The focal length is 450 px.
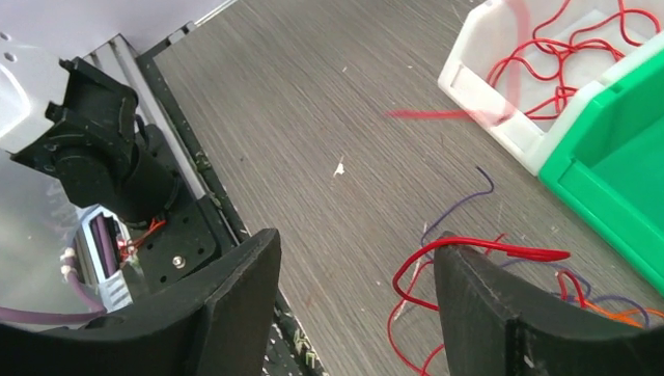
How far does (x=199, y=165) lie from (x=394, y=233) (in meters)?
0.223

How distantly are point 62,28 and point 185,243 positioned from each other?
1.270ft

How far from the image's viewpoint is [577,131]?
0.918 feet

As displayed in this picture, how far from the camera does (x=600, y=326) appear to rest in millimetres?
65

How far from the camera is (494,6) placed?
1.104 feet

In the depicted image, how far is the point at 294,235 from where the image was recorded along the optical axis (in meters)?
0.390

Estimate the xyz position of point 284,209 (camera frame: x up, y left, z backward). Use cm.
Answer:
(-1.9, 4.1, -40.6)

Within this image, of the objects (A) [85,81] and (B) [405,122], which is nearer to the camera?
(A) [85,81]

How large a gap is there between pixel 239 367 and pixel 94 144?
0.289 metres

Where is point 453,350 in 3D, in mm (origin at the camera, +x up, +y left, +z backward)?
(-42, -32, -115)

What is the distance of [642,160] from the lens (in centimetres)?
31.5

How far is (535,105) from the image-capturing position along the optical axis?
0.367 m

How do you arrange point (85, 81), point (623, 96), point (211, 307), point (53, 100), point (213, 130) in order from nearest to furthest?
point (211, 307) → point (623, 96) → point (53, 100) → point (85, 81) → point (213, 130)

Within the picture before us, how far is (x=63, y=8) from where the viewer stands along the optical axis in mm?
589

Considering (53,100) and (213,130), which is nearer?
(53,100)

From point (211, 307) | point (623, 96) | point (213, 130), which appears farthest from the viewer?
point (213, 130)

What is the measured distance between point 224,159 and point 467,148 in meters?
0.239

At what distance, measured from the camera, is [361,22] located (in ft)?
1.619

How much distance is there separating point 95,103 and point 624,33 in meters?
0.416

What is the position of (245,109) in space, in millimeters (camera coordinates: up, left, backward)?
(84, 92, -487)

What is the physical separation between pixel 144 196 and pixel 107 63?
0.301 metres

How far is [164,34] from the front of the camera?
0.671 meters
